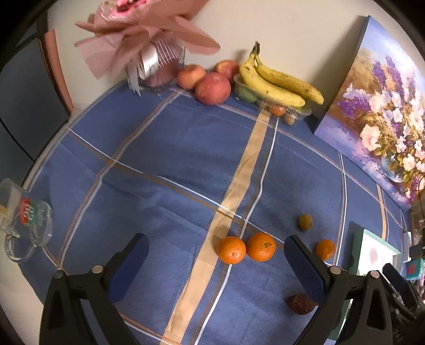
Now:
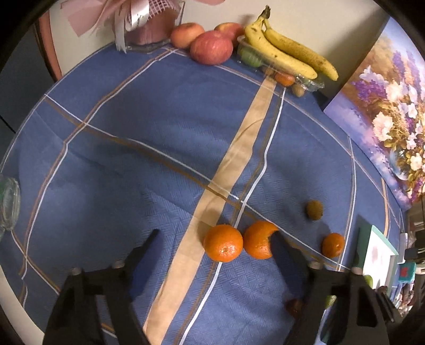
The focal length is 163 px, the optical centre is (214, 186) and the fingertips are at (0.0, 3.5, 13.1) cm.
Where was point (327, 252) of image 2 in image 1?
[319, 256]
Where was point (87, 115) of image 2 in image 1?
[115, 153]
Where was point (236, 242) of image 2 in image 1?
[240, 248]
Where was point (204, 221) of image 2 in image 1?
[216, 235]
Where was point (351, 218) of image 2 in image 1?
[343, 226]
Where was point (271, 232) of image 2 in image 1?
[266, 240]
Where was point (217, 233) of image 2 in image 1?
[226, 242]
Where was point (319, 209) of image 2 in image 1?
[308, 221]
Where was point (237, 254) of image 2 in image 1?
[242, 257]
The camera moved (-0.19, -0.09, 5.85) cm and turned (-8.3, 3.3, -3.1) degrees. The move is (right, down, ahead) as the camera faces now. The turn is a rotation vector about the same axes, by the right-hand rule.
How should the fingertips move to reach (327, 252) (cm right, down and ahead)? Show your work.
Same point in image 1: (319, 256)
Lens distortion: too large to triangulate
Depth by eye: about 16.9 cm
Right of the camera: about 15.2 cm
Down from the camera: about 8.9 cm
Offset = (right, down, depth) - fingertips = (15.2, 8.9, 16.9) - (0.0, 3.5, 13.1) = (15.2, 5.4, 3.8) cm
Between the fingers? no
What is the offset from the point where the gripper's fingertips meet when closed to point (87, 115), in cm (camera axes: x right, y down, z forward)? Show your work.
Same point in image 1: (115, 153)
Lens distortion: too large to triangulate
Depth by eye: about 16.3 cm
Right of the camera: about -18.1 cm
Down from the camera: about -10.1 cm
Offset = (right, down, depth) - fingertips = (-18.1, -10.1, 16.3) - (0.0, 3.5, 13.1) = (-18.1, -13.6, 3.2) cm
Between the fingers? no
